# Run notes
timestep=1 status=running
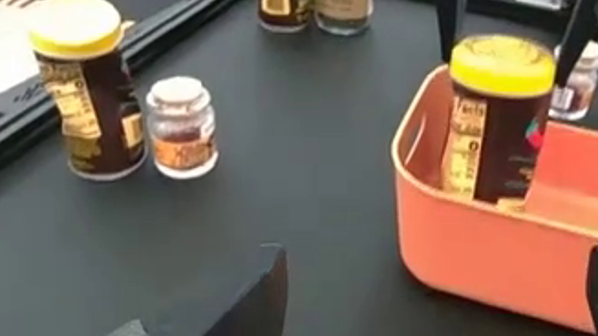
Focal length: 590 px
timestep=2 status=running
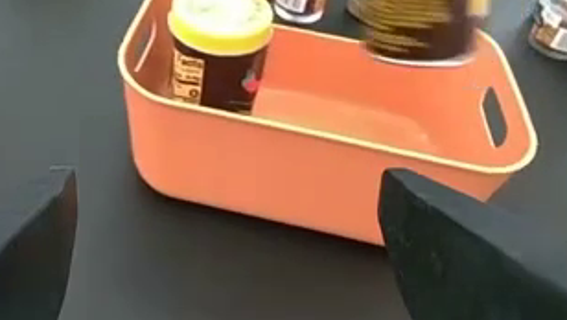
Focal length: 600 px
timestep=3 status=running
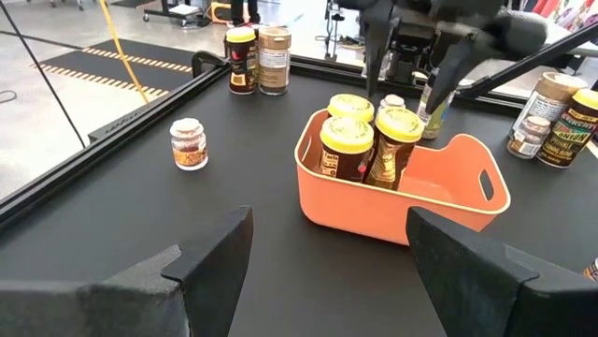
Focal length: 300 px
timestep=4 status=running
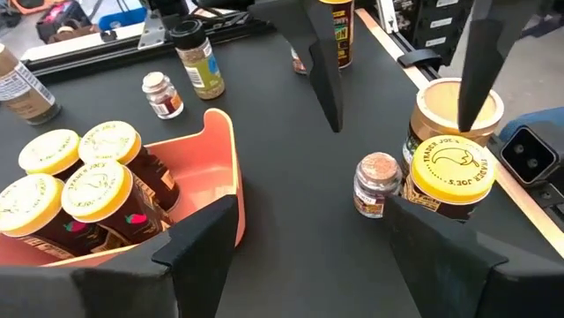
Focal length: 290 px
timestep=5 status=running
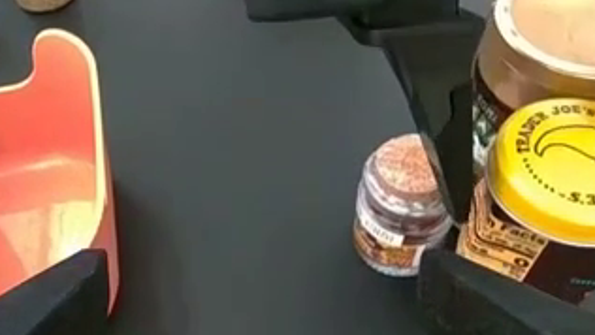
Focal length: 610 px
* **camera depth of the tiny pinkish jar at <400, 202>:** 251 mm
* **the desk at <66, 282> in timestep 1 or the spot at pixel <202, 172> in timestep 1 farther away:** The spot at pixel <202, 172> in timestep 1
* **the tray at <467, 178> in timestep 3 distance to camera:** 355 mm
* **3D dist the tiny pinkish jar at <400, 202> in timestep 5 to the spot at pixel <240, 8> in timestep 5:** 214 mm
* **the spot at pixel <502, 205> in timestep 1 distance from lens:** 283 mm
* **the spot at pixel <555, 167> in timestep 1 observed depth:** 382 mm
